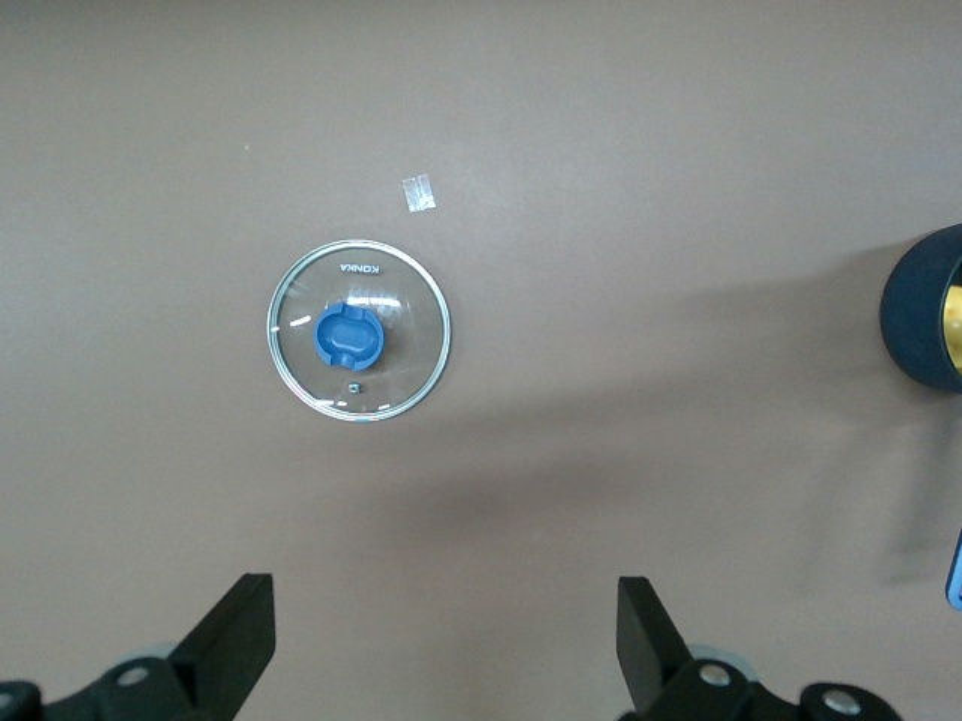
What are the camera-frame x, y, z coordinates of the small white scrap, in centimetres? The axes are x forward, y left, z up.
(53.6, 6.2, 16.2)
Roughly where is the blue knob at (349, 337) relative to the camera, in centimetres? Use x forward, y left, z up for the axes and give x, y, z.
(50.8, 11.9, 2.6)
